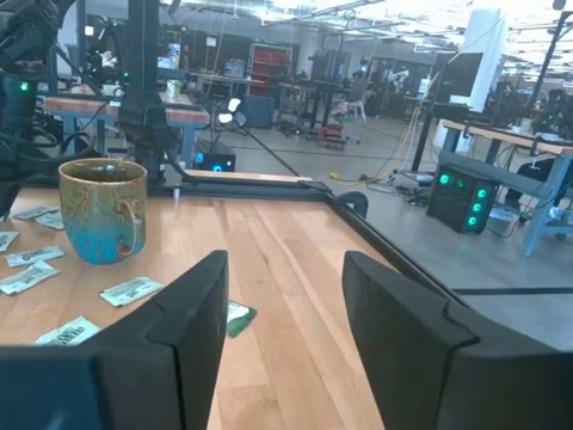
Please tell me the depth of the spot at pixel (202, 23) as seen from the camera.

451.0 cm

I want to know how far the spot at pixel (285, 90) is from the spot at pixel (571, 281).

365.1 cm

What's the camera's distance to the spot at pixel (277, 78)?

498.8 cm

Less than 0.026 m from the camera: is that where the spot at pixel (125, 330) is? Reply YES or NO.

NO

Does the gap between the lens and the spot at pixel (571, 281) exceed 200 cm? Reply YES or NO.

YES

